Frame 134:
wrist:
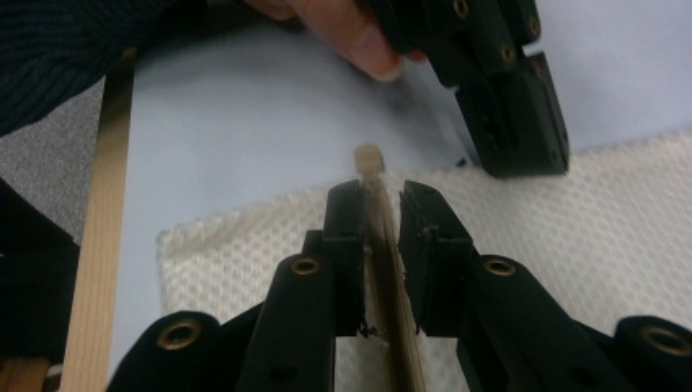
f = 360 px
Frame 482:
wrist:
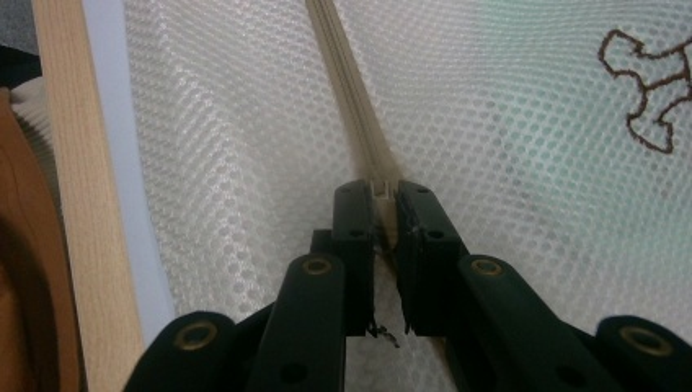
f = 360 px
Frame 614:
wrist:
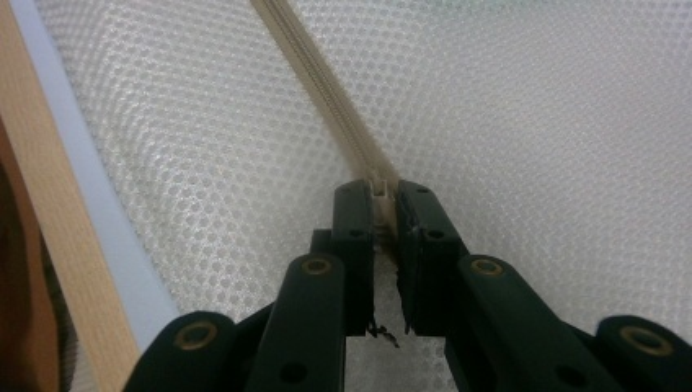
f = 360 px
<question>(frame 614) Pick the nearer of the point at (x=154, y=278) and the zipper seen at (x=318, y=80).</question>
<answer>the point at (x=154, y=278)</answer>
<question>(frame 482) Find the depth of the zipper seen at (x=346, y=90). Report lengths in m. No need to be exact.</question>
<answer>approximately 0.12 meters</answer>
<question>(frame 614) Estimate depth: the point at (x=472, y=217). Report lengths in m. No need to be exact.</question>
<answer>approximately 0.11 meters</answer>
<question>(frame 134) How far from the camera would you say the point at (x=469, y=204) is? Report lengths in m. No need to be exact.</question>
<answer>approximately 0.13 meters</answer>
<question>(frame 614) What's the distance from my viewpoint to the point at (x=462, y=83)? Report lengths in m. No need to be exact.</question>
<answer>approximately 0.13 meters</answer>
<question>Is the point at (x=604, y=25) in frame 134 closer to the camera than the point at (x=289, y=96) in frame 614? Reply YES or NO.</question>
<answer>NO</answer>
